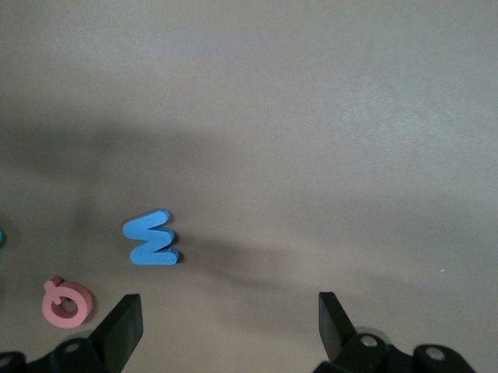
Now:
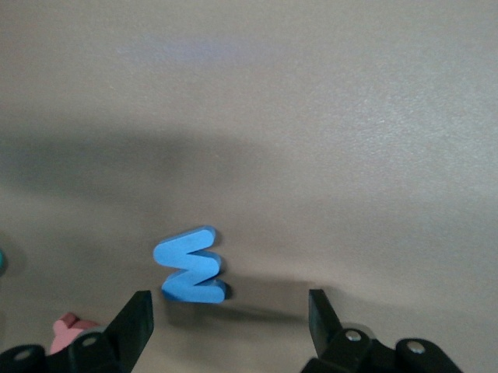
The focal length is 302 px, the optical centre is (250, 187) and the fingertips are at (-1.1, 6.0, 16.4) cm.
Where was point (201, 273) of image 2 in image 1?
[159, 243]
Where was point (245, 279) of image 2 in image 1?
[193, 247]
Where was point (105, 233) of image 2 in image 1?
[84, 215]
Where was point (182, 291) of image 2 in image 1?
[145, 257]
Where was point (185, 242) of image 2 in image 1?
[146, 221]
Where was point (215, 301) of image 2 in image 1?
[169, 264]
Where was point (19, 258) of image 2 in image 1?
[15, 235]
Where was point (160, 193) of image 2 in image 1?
[122, 181]
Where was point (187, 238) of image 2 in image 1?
[147, 218]
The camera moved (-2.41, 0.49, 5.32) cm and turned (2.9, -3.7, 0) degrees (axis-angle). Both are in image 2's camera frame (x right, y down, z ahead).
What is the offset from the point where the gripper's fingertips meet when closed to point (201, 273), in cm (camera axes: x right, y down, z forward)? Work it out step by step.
In image 1: (159, 243)
Lens distortion: small
With the camera's turn undone = (159, 243) rotated by (-2.9, 3.7, 0) degrees = (179, 258)
Disparity in x = 179 - 201 = -22 px
Pixels from centre = 179 - 250 = -71 px
Depth = (focal length * move right - pixels from centre * move ahead) / disparity = (302 * (-2.41) - (-71) * 5.32) / (-22) = (-727.82 - (-377.72)) / (-22) = -350.1 / (-22) = 15.9 cm
Right of the camera = (x - centre x) * depth / focal length = (201 - 250) * 15.9 / 302 = -2.6 cm
Down from the camera = (y - centre y) * depth / focal length = (273 - 187) * 15.9 / 302 = 4.5 cm
From the fingertips = (right, down, depth) - fingertips = (-2.6, 4.5, 15.9) - (-1.1, 6.0, 16.4) = (-1.5, -1.5, -0.5) cm
Between the fingers? maybe
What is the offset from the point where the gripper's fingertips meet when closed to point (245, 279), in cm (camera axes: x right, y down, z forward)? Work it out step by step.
In image 1: (193, 247)
Lens distortion: small
With the camera's turn undone = (193, 247) rotated by (-2.9, 3.7, 0) degrees = (212, 262)
Disparity in x = 212 - 245 = -33 px
Pixels from centre = 212 - 250 = -38 px
Depth = (focal length * move right - pixels from centre * move ahead) / disparity = (302 * (-2.41) - (-38) * 5.32) / (-33) = (-727.82 - (-202.16)) / (-33) = -525.66 / (-33) = 15.9 cm
Right of the camera = (x - centre x) * depth / focal length = (245 - 250) * 15.9 / 302 = -0.3 cm
Down from the camera = (y - centre y) * depth / focal length = (279 - 187) * 15.9 / 302 = 4.8 cm
From the fingertips = (right, down, depth) - fingertips = (-0.3, 4.8, 15.9) - (-1.1, 6.0, 16.4) = (0.8, -1.2, -0.5) cm
Between the fingers? maybe
